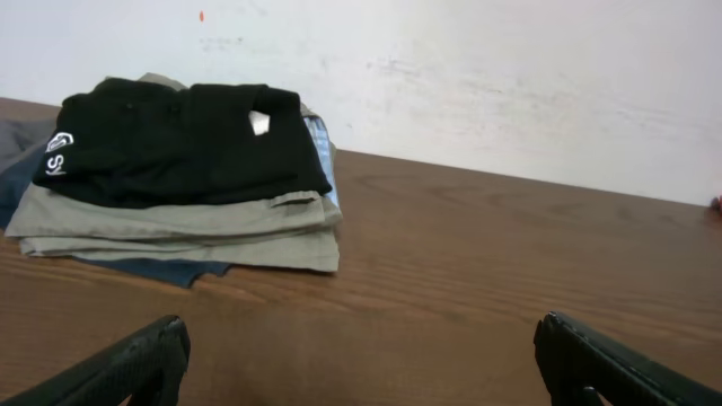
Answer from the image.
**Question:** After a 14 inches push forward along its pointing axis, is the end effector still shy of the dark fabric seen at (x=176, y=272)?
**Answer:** No.

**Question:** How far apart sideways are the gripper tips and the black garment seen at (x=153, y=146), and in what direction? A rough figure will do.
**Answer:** Left: 7 inches.

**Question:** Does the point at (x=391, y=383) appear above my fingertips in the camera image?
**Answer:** No.

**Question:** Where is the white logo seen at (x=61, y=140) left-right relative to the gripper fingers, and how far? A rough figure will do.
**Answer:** Left: 10 inches.

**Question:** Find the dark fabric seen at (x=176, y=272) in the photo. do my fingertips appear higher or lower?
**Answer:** Lower.

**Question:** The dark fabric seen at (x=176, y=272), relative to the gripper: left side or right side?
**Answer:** Left.

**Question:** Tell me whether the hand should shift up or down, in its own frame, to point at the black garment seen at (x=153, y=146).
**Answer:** Down.

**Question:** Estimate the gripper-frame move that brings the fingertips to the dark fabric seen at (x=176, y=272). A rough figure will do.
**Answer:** Left: 6 inches / down: 5 inches / forward: 7 inches.

